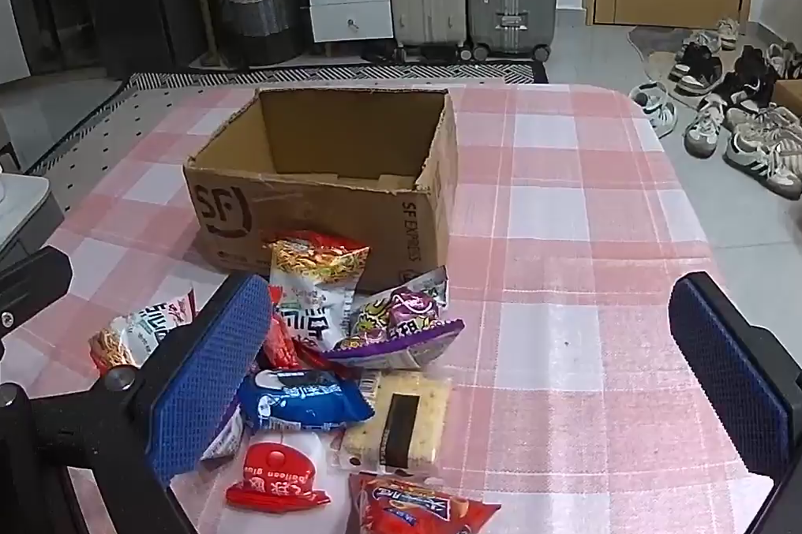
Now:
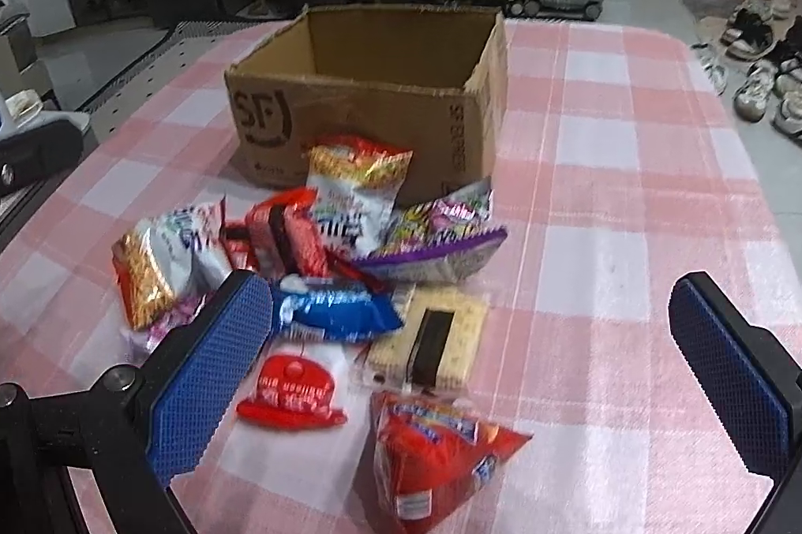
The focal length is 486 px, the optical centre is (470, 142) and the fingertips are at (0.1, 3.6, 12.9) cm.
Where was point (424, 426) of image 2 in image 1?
[402, 510]
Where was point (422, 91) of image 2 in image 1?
[376, 189]
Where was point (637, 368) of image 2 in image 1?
[594, 437]
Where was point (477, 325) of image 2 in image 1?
[442, 407]
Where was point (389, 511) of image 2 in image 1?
out of view
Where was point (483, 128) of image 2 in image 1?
[435, 219]
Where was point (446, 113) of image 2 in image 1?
[399, 209]
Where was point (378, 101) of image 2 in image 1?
[333, 198]
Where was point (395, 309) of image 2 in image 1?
[364, 397]
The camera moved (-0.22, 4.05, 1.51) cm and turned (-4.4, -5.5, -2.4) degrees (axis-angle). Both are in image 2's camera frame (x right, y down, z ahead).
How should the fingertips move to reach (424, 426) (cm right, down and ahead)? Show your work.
In image 1: (402, 510)
Lens distortion: too large to triangulate
Depth by eye ≈ 19.2 cm
Right of the camera ≈ -2.1 cm
Down from the camera ≈ 12.8 cm
Offset = (right, down, depth) - fingertips = (-2.1, 12.8, 19.2) - (0.1, 3.6, 12.9) = (-2.2, 9.2, 6.3) cm
Between the fingers? no
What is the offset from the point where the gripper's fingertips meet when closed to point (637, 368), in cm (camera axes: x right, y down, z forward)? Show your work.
In image 1: (594, 437)
Lens distortion: too large to triangulate
Depth by eye ≈ 27.3 cm
Right of the camera ≈ 10.7 cm
Down from the camera ≈ 14.5 cm
Offset = (right, down, depth) - fingertips = (10.7, 14.5, 27.3) - (0.1, 3.6, 12.9) = (10.6, 10.9, 14.4) cm
Between the fingers? no
